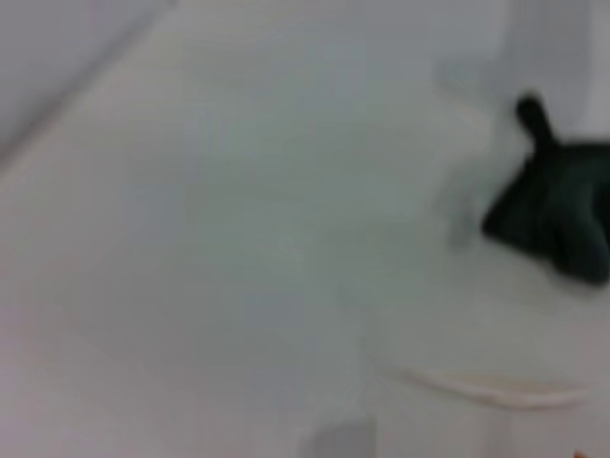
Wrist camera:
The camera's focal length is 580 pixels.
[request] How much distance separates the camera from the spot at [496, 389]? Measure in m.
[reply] 0.276 m
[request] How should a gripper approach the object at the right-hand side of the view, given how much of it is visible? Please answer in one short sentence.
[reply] The camera should first be moved to the right so that the whole object is in view before it is grasped.
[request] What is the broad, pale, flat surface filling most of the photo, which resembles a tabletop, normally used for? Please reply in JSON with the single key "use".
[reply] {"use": "supporting objects placed on it"}
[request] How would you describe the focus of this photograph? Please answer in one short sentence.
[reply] The photograph is blurry and lacks fine detail.
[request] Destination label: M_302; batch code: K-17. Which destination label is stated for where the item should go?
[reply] M_302
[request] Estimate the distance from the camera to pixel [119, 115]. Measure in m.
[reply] 0.404 m
